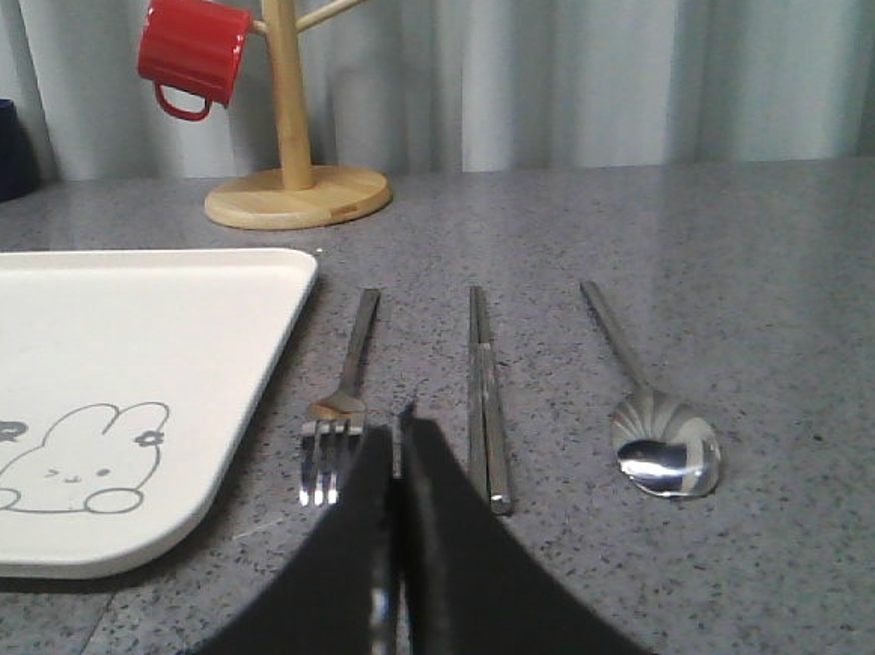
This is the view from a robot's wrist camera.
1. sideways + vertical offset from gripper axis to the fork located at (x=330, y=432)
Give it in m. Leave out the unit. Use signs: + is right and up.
[-0.025, -0.077]
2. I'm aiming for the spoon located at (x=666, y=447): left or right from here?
right
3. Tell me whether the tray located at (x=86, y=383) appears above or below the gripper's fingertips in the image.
above
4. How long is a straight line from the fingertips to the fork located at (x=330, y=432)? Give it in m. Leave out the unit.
0.156
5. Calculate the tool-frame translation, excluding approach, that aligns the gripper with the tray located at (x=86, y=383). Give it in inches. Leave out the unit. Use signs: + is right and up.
[-5.7, -3.8]
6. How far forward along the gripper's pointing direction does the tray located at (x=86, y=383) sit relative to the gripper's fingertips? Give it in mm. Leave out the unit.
207
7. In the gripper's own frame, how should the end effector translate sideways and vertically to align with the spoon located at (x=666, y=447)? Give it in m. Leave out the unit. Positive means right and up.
[0.095, -0.079]
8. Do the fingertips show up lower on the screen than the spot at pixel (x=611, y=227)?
yes
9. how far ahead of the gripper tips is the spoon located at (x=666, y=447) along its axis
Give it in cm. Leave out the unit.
13.0
